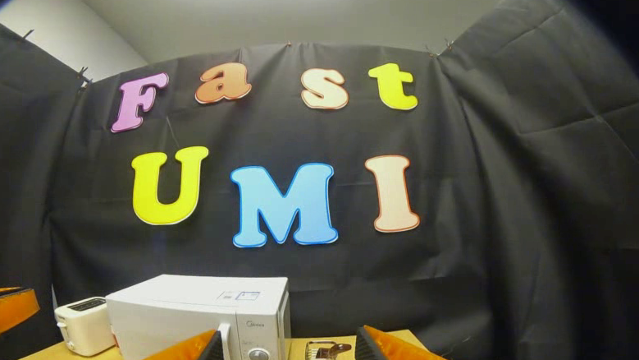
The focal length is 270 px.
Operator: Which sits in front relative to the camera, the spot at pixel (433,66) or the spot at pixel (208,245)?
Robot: The spot at pixel (208,245) is closest.
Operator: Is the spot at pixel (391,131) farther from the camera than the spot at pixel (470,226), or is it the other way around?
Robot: The spot at pixel (391,131) is deeper.
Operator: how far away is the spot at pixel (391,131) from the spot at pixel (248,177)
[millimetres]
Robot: About 561 millimetres.
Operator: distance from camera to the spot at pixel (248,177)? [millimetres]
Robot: The depth is 870 millimetres.
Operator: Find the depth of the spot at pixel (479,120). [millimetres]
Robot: Roughly 893 millimetres from the viewpoint.
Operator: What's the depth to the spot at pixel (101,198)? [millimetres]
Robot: Its depth is about 782 millimetres.
